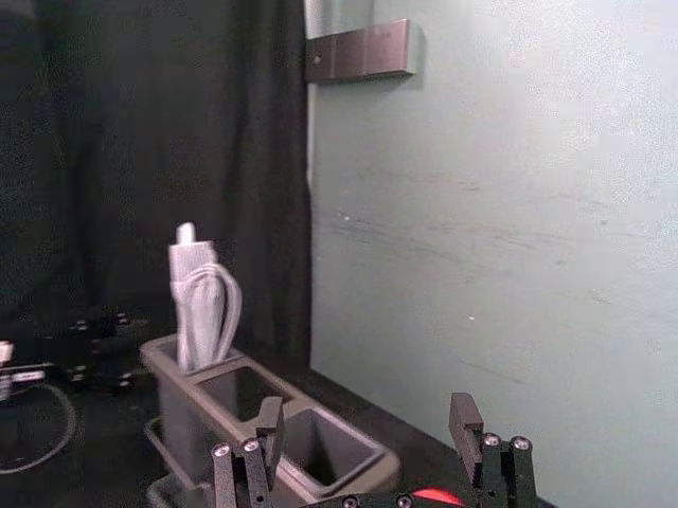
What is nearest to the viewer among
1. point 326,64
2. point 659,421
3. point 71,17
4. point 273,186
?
point 659,421

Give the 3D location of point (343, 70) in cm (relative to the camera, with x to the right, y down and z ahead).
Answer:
(1.1, -37.2, 83.6)

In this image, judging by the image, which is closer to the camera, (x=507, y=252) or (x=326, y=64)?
(x=507, y=252)

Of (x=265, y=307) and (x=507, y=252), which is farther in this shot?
(x=265, y=307)

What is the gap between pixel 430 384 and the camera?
0.849m

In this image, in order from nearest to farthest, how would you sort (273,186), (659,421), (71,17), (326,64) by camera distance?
(659,421) < (71,17) < (326,64) < (273,186)

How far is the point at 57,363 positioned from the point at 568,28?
0.763 m

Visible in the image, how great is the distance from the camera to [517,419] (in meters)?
0.731

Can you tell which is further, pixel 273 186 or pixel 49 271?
pixel 273 186

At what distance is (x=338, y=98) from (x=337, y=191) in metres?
0.198

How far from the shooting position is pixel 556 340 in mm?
665

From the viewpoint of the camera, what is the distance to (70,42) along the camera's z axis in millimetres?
721

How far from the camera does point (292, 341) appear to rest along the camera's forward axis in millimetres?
1050

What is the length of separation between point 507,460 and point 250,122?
0.916 metres

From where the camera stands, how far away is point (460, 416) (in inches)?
5.64

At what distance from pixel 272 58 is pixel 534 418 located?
0.880m

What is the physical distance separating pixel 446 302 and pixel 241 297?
1.626 ft

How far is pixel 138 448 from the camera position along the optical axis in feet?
1.492

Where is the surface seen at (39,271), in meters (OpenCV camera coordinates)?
(-0.540, 0.030, 0.748)

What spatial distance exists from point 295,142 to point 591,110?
0.589 m

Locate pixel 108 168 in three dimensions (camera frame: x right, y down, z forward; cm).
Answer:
(-44.8, -16.8, 80.8)

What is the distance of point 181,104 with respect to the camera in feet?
2.777

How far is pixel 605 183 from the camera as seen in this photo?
587mm
